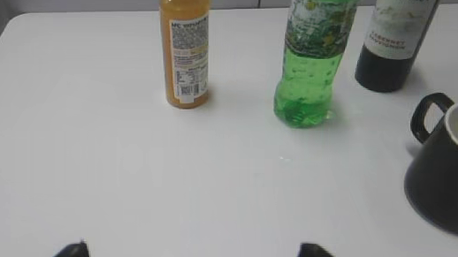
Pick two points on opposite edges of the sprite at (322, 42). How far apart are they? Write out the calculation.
Physical size ~ 5.6 cm
Edge pixels: (286, 36), (345, 47)
Size in the image = sqrt((345 - 286)**2 + (47 - 36)**2) = 60 px
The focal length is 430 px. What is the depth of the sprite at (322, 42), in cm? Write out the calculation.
Distance = focal length * physical size / size in the image = 430 * 5.6 / 60 = 40.1 cm
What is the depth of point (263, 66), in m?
0.583
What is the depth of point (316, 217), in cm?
41.1
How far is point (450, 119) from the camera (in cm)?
38.0
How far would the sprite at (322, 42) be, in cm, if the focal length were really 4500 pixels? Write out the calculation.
Distance = focal length * physical size / size in the image = 4500 * 5.6 / 60 = 420.0 cm
